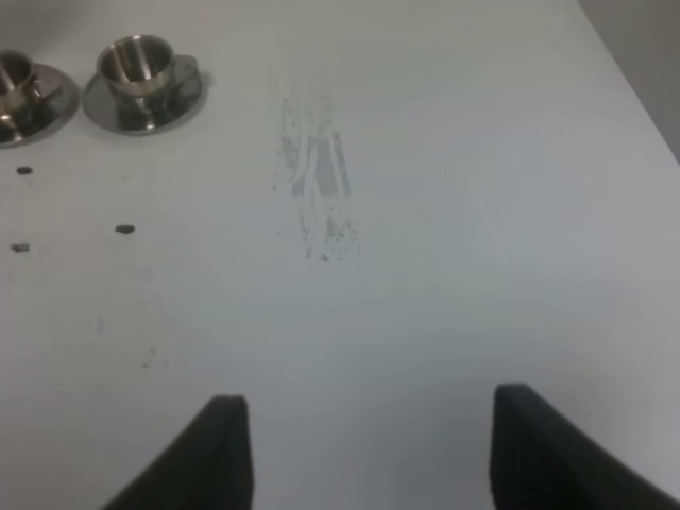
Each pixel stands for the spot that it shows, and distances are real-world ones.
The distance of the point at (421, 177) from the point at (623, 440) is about 21.6 centimetres.
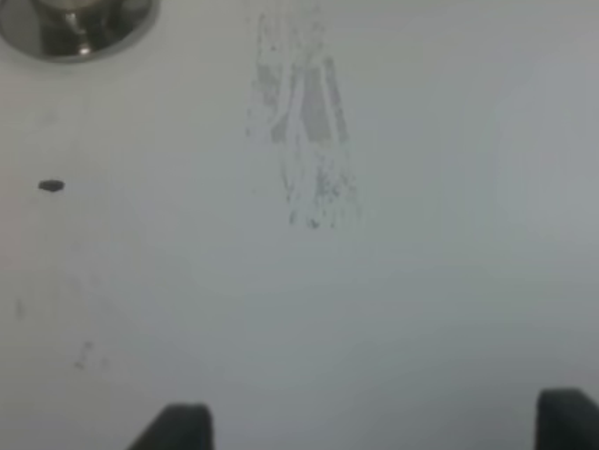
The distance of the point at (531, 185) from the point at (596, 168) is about 3.7 centimetres.
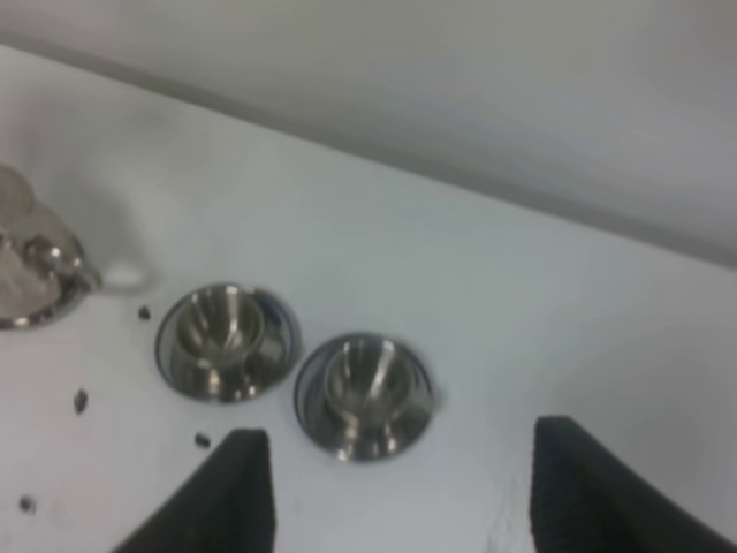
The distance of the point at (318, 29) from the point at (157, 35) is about 15.8 centimetres.
